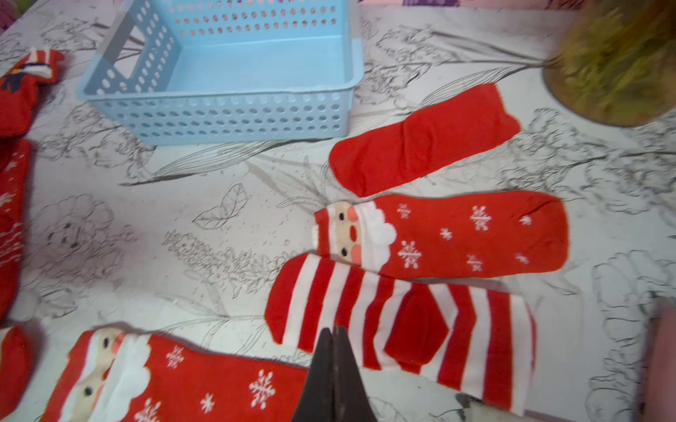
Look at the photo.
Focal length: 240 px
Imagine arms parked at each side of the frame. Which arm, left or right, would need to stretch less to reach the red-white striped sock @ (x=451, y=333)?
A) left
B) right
B)

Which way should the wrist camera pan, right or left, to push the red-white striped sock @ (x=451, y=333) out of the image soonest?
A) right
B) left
B)

